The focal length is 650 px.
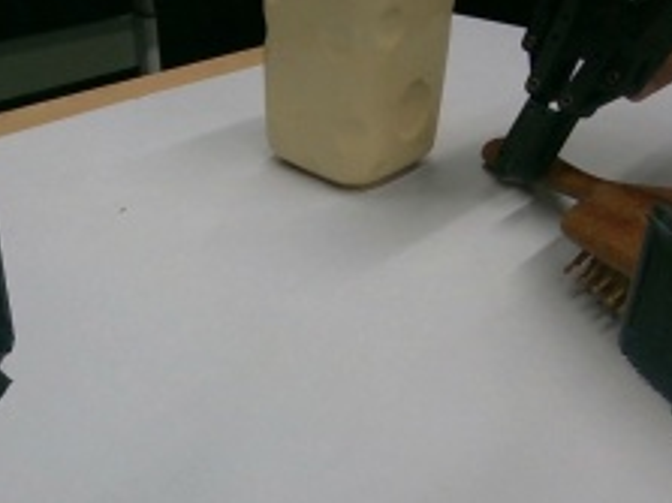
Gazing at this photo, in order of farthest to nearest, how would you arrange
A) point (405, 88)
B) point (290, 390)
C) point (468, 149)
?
point (468, 149), point (405, 88), point (290, 390)

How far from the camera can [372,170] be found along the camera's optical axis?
0.356 metres

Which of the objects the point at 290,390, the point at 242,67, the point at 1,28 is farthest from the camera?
the point at 1,28

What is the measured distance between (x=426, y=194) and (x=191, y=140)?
16.2 cm

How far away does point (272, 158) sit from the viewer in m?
0.402

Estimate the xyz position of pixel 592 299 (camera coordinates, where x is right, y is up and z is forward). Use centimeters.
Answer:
(10.8, -2.1, 29.0)

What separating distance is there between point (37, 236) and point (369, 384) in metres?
0.185

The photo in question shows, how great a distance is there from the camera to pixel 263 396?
228mm

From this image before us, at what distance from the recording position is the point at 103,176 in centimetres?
37.2

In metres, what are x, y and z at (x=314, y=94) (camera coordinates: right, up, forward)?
(-0.012, 0.082, 0.343)

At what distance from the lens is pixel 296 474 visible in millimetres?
200

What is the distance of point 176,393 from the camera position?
0.226 metres

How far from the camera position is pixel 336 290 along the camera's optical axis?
0.937 ft

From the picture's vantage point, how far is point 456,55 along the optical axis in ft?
2.007

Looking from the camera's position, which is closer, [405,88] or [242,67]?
[405,88]

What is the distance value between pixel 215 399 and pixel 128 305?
0.068 metres

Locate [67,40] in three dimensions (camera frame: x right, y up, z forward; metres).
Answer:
(-0.727, 0.572, 1.697)

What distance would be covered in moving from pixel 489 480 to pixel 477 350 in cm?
6.1

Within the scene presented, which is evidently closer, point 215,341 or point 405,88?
point 215,341

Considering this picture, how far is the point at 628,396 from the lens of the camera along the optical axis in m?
0.240

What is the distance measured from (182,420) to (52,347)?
67mm

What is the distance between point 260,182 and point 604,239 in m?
0.186

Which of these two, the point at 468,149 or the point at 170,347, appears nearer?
the point at 170,347
